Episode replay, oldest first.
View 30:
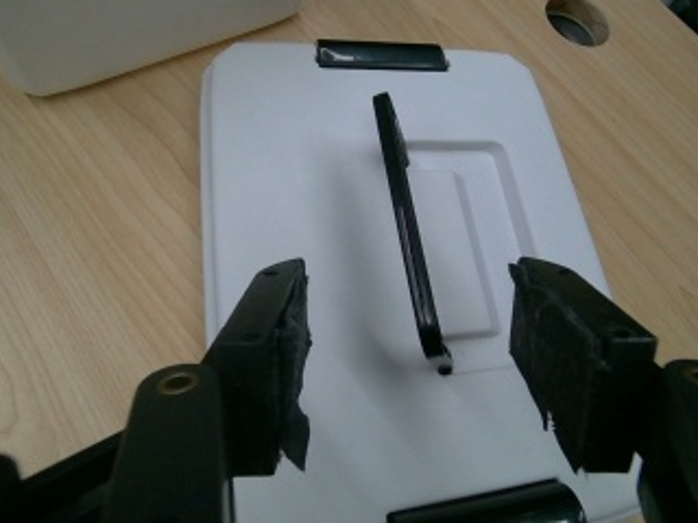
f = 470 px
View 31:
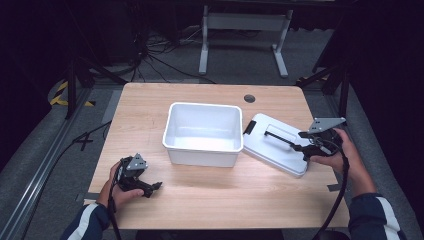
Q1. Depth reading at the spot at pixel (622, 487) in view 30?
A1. 17.5 centimetres.

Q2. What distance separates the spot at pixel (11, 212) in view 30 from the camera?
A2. 20.7 centimetres.

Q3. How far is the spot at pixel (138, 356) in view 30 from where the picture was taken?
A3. 19.3 centimetres.

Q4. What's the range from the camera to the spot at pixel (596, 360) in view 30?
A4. 7.0 centimetres.

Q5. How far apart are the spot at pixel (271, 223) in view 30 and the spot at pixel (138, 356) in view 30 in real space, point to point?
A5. 7.6 centimetres.

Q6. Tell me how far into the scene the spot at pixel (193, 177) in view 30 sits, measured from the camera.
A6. 22.8 centimetres.

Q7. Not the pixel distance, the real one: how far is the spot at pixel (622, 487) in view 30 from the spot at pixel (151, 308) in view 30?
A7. 20.1 centimetres.

